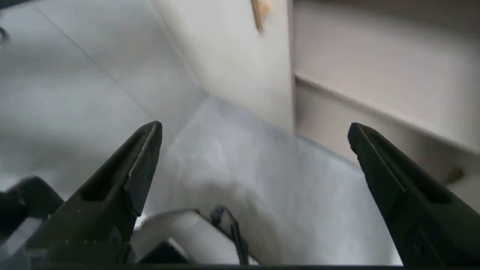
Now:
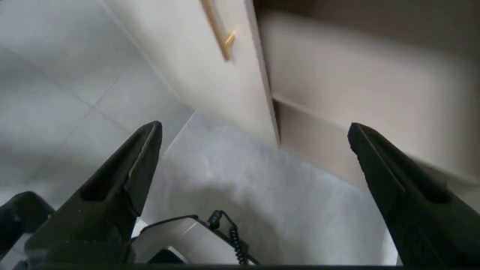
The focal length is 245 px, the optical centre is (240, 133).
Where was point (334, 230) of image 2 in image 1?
[339, 226]
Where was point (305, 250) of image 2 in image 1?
[308, 246]
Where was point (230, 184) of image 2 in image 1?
[237, 176]
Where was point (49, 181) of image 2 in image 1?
[53, 168]
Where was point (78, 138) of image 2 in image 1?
[84, 126]
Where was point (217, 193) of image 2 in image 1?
[221, 186]
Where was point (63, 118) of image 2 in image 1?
[70, 105]
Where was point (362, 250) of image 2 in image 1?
[367, 246]
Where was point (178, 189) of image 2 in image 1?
[182, 182]
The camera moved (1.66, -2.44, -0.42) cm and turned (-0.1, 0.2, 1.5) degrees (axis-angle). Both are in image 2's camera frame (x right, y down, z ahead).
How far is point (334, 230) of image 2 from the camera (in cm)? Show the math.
Same point in image 1: (339, 226)
Lens distortion: small
Corrected for the turn = (339, 226) rotated by (0.1, -0.2, -1.5) degrees = (340, 223)
Parallax in y = 223 - 230 = -7 px, too small to triangulate
Estimated depth ≈ 72.6 cm
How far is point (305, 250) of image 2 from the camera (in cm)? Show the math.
Same point in image 1: (308, 246)
Lens distortion: small
Corrected for the turn = (308, 246) rotated by (0.1, -0.2, -1.5) degrees = (310, 244)
Parallax in y = 244 - 250 = -6 px, too small to triangulate
Estimated depth ≈ 72.9 cm
